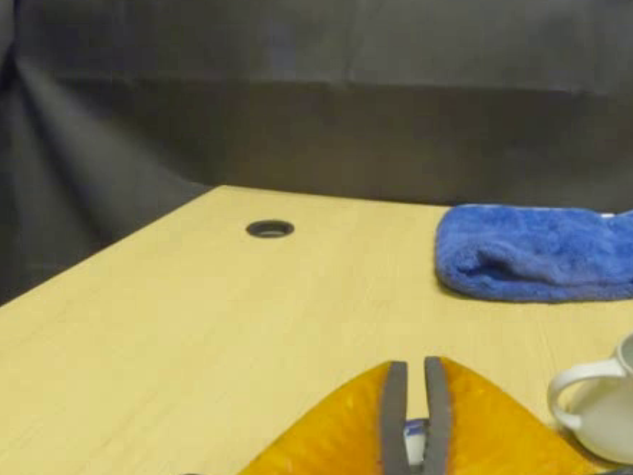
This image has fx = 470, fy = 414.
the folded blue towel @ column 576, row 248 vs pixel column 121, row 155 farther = pixel column 121, row 155
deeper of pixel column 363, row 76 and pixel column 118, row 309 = pixel column 363, row 76
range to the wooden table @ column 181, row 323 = 35.8 cm
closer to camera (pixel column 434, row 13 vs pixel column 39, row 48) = pixel column 434, row 13
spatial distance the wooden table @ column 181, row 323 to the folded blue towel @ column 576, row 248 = 36.8 cm
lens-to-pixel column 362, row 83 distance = 58.0 cm
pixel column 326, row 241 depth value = 52.8 cm
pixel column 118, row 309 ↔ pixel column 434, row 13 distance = 53.8 cm
